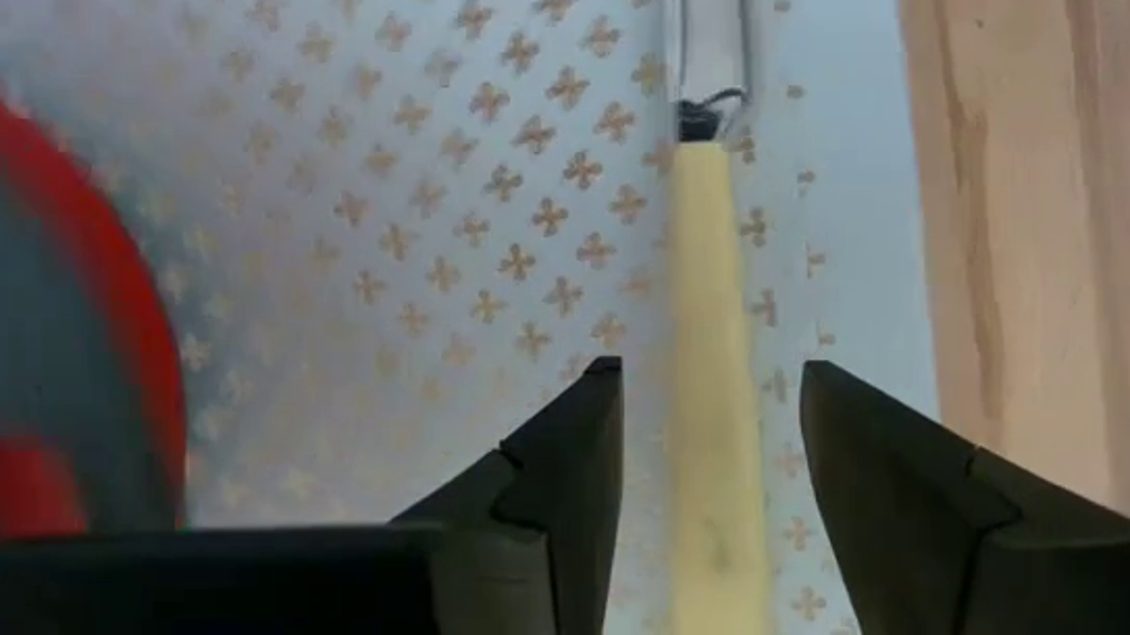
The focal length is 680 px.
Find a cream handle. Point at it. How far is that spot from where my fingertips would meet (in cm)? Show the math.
Where the fingertips would meet: at (709, 383), depth ≈ 11.0 cm
Cream handle: at (716, 554), depth ≈ 12.9 cm
Ahead = object depth - fingertip depth = 12.9 - 11.0 = 1.9 cm
Right of the fingertips ≈ 0.3 cm
Down from the fingertips ≈ 3.6 cm
Distance = √(ahead² + right² + down²) = √(1.9² + 0.3² + 3.6²) = 4.1 cm
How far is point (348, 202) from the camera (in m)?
0.131
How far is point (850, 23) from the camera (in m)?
0.120
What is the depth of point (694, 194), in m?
0.124
